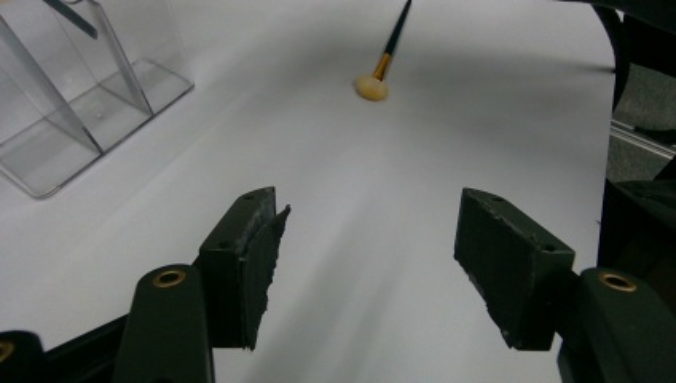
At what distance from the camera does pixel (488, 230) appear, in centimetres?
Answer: 8.4 cm.
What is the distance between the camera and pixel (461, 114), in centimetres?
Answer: 27.4 cm.
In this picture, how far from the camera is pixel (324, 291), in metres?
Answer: 0.188 m.
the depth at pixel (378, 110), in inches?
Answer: 10.5 in.
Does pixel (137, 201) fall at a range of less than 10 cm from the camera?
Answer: No.
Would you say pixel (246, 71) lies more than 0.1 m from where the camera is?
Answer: Yes.
